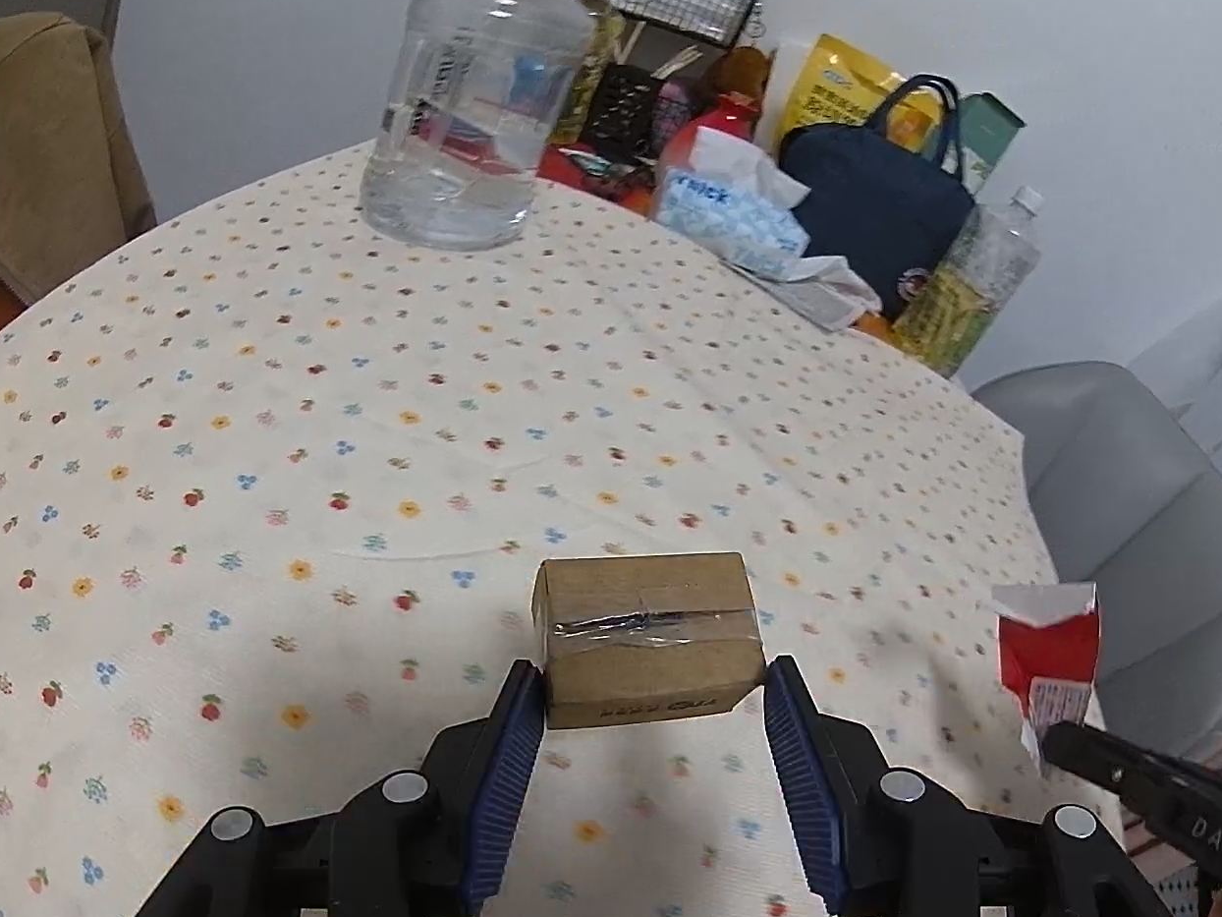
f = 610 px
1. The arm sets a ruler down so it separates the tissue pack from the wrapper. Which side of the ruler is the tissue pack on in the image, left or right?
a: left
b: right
a: left
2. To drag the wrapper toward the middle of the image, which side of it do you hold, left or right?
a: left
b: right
a: left
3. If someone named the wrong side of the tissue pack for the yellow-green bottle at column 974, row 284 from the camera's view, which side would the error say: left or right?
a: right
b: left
b: left
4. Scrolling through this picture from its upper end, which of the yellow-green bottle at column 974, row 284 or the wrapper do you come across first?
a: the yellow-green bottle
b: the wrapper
a: the yellow-green bottle
